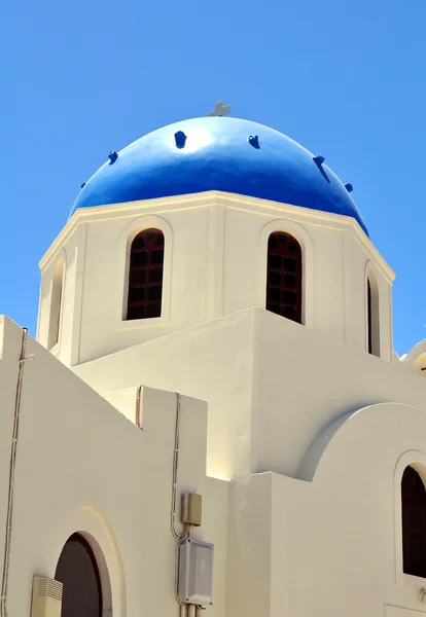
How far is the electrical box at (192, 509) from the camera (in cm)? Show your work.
Edges: (191, 492), (190, 526)
Physical span ≈ 33.2 cm
Span in the image = sqrt((191 - 190)^2 + (526 - 492)^2) = 34 px
Focal length ≈ 1120 px
Depth = focal length * physical span / span in the image = 1120 * 33.2 / 34 = 1093.6 cm
